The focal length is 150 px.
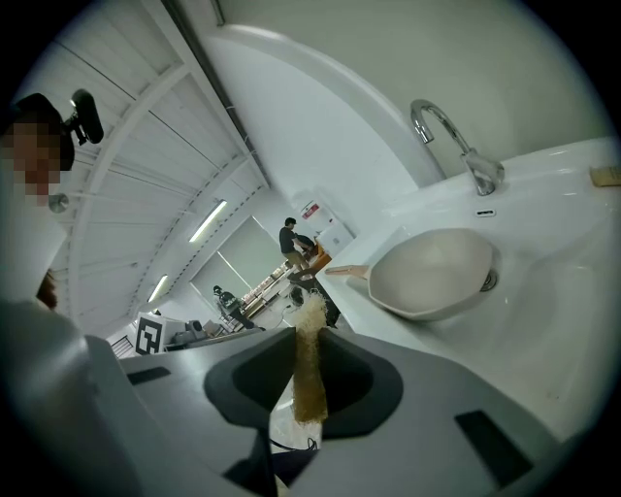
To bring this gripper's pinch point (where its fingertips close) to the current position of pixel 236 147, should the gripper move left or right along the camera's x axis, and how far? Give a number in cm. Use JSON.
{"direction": "left", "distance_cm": 120.4}

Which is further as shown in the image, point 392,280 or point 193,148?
point 193,148

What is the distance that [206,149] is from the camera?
1643 millimetres

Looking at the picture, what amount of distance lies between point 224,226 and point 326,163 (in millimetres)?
3512

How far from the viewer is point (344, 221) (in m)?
1.378

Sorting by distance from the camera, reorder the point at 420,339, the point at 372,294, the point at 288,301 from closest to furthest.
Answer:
the point at 420,339
the point at 372,294
the point at 288,301

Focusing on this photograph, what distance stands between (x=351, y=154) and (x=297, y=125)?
45.4 centimetres

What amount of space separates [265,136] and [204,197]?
1.677 m

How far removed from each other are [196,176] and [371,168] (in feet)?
8.506

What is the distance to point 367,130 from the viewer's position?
1.457ft

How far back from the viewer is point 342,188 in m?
0.967

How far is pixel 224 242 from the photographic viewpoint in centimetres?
357.0

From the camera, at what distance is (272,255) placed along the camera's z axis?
370.6 cm

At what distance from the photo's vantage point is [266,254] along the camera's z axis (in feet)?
12.132

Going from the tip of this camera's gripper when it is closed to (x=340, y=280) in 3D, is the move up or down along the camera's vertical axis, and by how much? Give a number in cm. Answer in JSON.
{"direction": "down", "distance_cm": 4.5}

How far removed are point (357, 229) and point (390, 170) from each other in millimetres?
771

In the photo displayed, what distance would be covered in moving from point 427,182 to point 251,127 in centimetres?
194.0

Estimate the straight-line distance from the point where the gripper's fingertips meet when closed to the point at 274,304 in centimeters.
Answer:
350.8

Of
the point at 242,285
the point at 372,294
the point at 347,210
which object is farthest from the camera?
the point at 242,285

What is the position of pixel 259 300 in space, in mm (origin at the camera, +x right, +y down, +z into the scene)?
(-1181, 1196, 3421)

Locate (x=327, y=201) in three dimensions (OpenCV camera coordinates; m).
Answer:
(0.191, -0.489, 1.380)

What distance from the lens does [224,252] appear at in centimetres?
359.5

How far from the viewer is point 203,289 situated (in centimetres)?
351.5

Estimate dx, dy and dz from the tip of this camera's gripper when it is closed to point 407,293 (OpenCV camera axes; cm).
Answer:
(28.1, 6.3, 24.7)

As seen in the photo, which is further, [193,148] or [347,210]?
[193,148]

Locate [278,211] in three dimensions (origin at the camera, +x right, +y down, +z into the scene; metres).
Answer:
(-0.726, -1.024, 3.601)

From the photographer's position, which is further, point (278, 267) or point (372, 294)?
point (278, 267)
